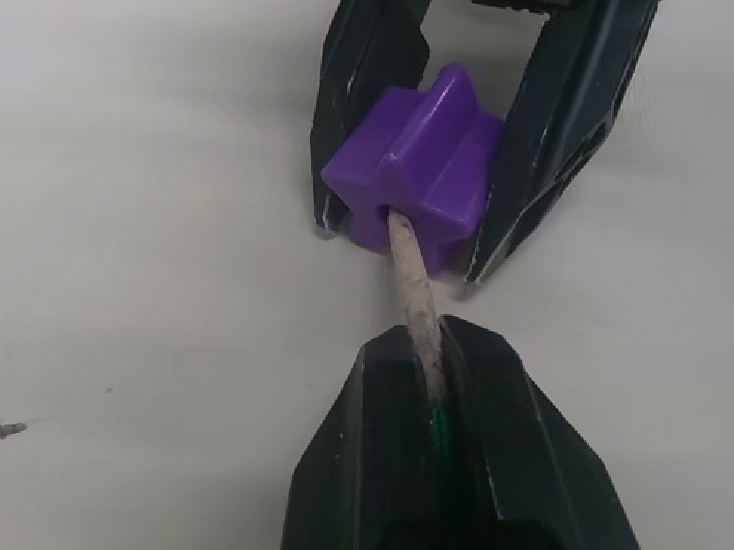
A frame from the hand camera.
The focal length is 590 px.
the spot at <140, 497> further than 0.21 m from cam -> no
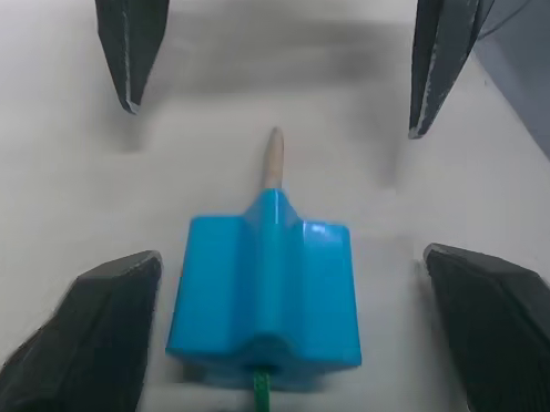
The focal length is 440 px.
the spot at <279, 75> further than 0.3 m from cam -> no
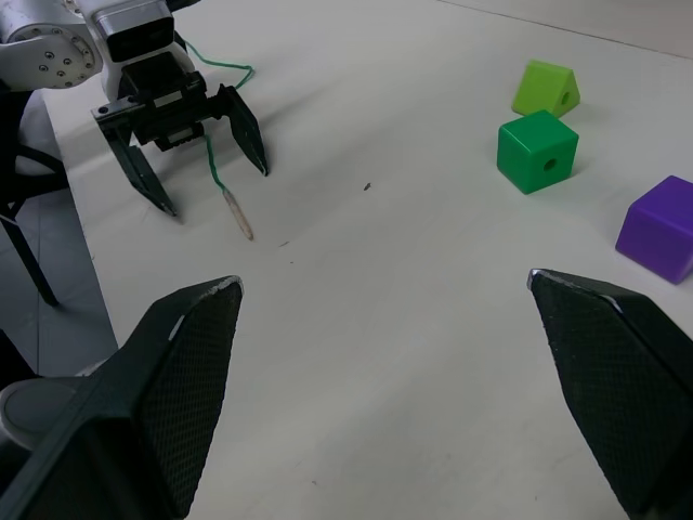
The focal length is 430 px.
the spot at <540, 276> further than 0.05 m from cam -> yes
